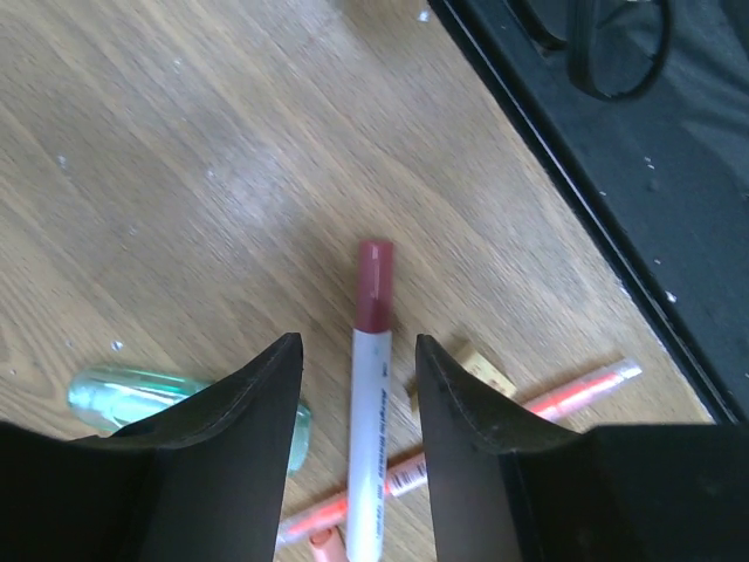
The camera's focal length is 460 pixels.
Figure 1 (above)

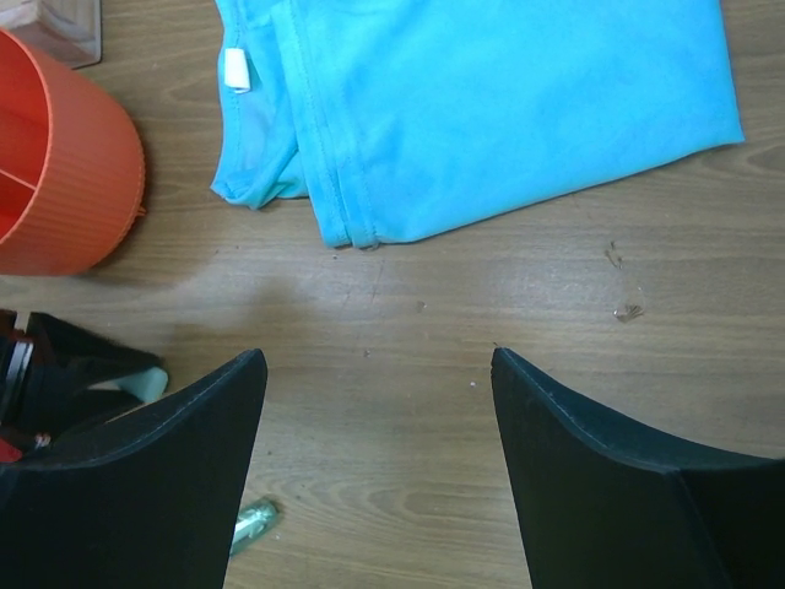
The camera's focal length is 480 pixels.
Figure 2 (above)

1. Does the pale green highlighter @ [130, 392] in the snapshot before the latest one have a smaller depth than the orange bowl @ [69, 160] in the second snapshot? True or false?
True
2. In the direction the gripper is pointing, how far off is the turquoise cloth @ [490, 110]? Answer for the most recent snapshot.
Roughly 0.190 metres
